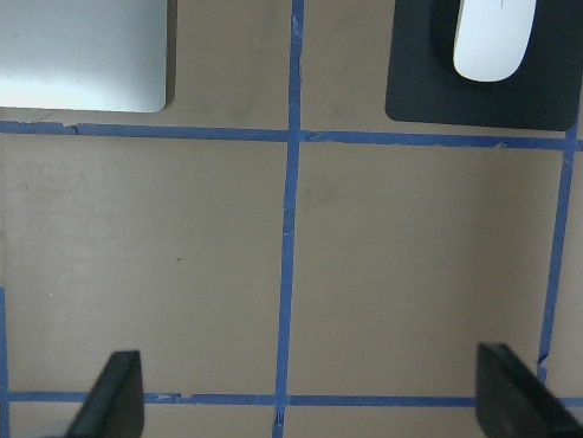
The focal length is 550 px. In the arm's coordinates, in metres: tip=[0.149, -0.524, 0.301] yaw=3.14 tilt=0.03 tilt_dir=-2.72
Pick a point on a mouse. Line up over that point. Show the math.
Mouse: at (497, 1)
Where the gripper would land: (270, 200)
Error right in the image ~ 0.178 m
Error up in the image ~ 0.158 m
Image right, in the arm's axes = (cos(yaw), sin(yaw)) = (cos(3.14), sin(3.14)) = (-1.000, 0.002)
Image up, in the arm's axes = (-sin(yaw), cos(yaw)) = (-0.002, -1.000)
Move = error right * image right + error up * image up = 0.178 * (-1.000, 0.002) + 0.158 * (-0.002, -1.000) = (-0.178, -0.158) m
Target = tip + move = (0.149, -0.524) + (-0.178, -0.158) = (-0.029, -0.682) m
Distance to move = sqrt((-0.178)**2 + (-0.158)**2) = 0.238 m
Already lined up (within 0.02 m)? 0.238 >= 0.02, so no
